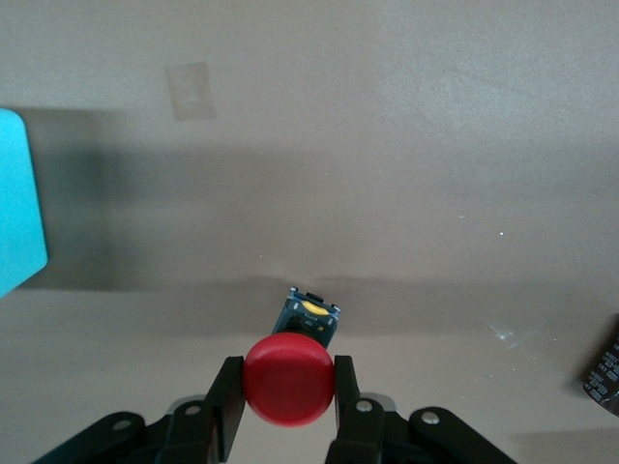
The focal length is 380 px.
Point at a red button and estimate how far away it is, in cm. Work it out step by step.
Position in the image: (288, 382)
Edges: (288, 333), (288, 425)
Span in pixels = 425 − 333 = 92 px
Real span ≈ 3.6 cm
Distance from the camera = focal length × real span / span in pixels = 380 × 3.6 / 92 = 14.9 cm
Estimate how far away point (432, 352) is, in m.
0.250
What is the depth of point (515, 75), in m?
0.205
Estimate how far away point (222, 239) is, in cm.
22.9
